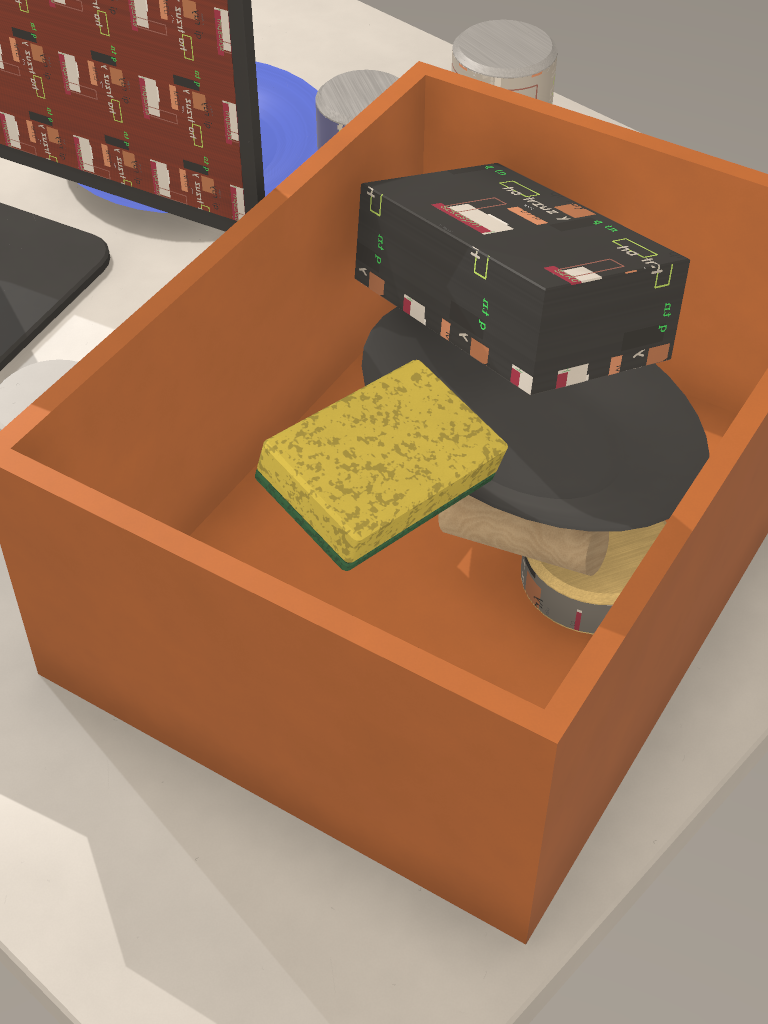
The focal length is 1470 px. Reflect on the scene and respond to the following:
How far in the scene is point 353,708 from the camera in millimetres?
637

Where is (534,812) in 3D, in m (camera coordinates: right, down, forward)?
(0.063, 0.125, 0.611)

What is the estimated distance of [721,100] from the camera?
98.15 inches

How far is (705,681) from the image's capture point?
2.613 ft

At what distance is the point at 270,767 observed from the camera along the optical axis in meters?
0.72

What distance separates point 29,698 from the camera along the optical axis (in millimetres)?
789

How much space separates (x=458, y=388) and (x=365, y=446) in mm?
147

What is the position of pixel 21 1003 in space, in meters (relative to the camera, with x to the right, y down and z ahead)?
(-0.350, 0.475, 1.420)

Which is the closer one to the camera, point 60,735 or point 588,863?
point 588,863

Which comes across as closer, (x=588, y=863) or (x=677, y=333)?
(x=588, y=863)

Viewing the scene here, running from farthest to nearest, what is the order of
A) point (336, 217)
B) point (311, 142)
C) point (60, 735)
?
point (311, 142)
point (336, 217)
point (60, 735)

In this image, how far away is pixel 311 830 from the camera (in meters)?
0.73

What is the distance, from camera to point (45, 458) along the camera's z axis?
70.4 cm

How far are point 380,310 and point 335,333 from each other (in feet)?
0.19

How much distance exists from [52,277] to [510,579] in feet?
1.32

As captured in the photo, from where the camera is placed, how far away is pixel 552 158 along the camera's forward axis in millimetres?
882

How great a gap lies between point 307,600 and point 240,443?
274 mm
